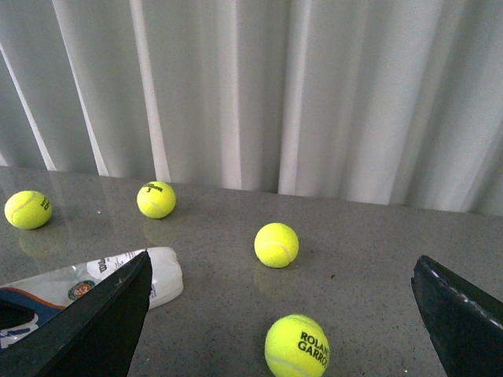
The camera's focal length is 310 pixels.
fingertip plane to the ball located at <297, 349>: 12 centimetres
alignment offset from the gripper axis to the ball located at <297, 349>: 4 centimetres to the right and 22 centimetres down
